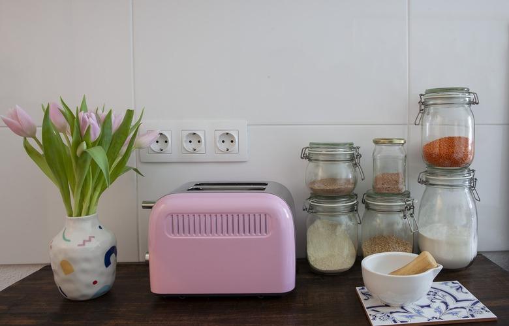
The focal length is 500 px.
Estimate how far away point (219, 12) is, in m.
1.07
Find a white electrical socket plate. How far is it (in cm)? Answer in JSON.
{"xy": [209, 140], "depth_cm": 108.4}
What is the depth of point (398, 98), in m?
1.09
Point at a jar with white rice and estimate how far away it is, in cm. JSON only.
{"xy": [331, 232], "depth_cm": 97.0}
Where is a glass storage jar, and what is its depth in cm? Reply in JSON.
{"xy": [449, 216], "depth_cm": 98.9}
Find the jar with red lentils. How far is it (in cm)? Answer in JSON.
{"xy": [447, 127], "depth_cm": 101.9}
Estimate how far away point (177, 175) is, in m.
1.09
